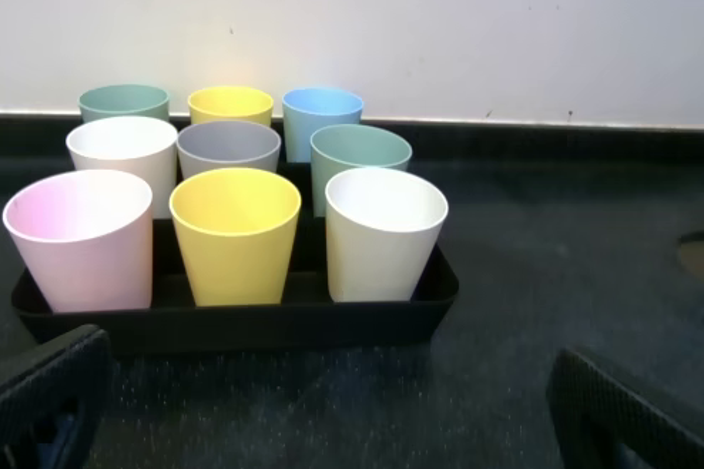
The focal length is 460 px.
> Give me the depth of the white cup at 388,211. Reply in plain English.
Its depth is about 0.308 m.
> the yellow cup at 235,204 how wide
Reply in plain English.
0.063 m or so.
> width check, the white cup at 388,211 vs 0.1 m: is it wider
No.
